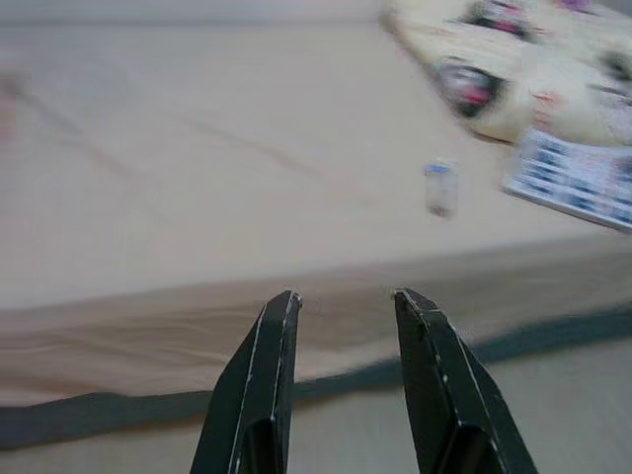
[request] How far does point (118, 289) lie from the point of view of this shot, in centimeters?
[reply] It's about 52.6 cm away.
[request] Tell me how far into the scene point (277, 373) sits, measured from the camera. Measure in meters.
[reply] The camera is 0.074 m from point (277, 373).
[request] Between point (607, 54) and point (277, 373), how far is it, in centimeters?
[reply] About 100.2 cm apart.
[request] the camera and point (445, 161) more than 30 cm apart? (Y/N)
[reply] Y
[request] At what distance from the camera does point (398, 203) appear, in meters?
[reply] It's about 0.639 m away.
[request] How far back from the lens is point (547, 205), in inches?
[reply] It's roughly 25.2 in from the lens.
